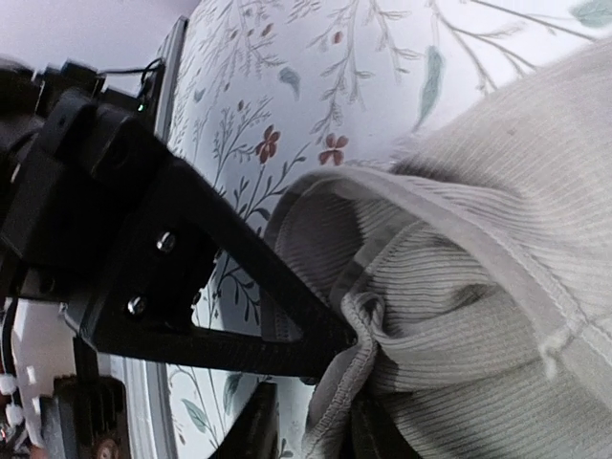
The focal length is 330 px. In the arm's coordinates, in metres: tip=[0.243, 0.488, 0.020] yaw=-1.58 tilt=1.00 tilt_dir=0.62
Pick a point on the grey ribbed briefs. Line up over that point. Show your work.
Grey ribbed briefs: at (478, 287)
Spot straight below the gripper: (311, 393)
Gap right in the image ≈ 0.051 m
Gap up in the image ≈ 0.029 m
Image right, in the arm's axes = (cos(yaw), sin(yaw)) = (cos(-1.58), sin(-1.58)) = (-0.009, -1.000)
Image up, in the arm's axes = (-sin(yaw), cos(yaw)) = (1.000, -0.009)
Move = gap right × image right + gap up × image up = 0.051 × (-0.009, -1.000) + 0.029 × (1.000, -0.009) = (0.029, -0.051) m
Target = tip + move = (0.243, 0.488) + (0.029, -0.051) = (0.272, 0.437) m
Distance to move = √(0.029² + (-0.051)²) = 0.059 m
Lined up before moving (within 0.02 m)? 0.059 ≥ 0.02, so no
